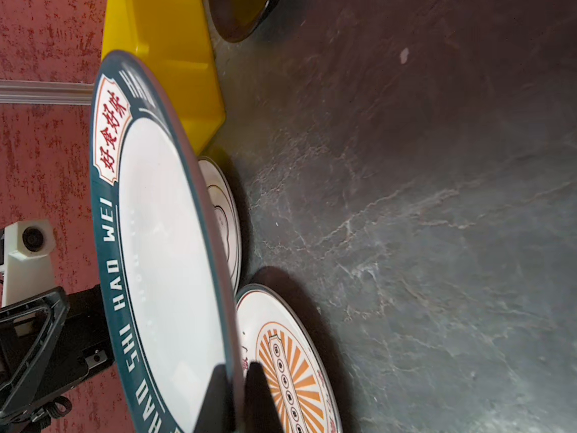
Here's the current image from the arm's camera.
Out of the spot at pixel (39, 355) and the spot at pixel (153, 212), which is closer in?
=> The spot at pixel (153, 212).
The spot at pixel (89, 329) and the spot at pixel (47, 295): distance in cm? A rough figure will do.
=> 9 cm.
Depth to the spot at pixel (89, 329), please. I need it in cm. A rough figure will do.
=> 28 cm.
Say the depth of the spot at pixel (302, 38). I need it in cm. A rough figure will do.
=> 26 cm.
